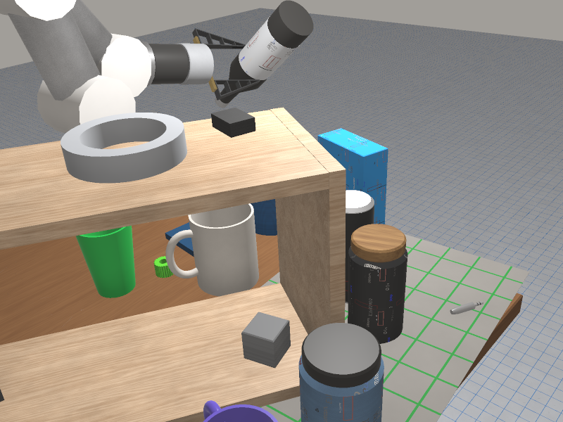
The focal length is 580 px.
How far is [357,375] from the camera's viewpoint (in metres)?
0.475

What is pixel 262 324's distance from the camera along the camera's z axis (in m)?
0.606

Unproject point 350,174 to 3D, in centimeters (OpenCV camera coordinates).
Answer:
(8.6, -4.5, 72.2)

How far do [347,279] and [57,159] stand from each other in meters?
0.351

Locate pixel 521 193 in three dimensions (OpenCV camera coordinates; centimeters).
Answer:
(99.4, -7.4, 239.9)

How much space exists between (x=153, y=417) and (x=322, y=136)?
1.293 ft

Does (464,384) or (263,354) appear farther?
(464,384)

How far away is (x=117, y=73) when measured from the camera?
932mm

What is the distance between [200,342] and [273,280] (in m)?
0.155

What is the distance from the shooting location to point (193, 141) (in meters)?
0.553

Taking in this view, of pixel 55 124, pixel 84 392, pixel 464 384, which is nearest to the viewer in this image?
pixel 84 392

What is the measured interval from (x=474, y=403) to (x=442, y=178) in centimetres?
129.7

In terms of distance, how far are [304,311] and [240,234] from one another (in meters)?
0.128

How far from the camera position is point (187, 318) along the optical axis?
678 millimetres

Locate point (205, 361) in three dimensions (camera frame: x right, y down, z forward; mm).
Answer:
(-81, 160, 614)

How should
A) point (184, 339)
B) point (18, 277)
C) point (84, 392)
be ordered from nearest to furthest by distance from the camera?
point (84, 392)
point (184, 339)
point (18, 277)

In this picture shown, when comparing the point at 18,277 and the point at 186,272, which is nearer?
the point at 186,272

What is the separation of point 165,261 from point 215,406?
0.337 meters

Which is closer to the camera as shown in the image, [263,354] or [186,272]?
[263,354]

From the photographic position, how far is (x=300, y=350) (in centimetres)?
62.2

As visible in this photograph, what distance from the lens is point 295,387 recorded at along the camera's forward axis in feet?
1.895

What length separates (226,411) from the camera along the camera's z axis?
467mm

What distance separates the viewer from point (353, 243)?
0.603 metres
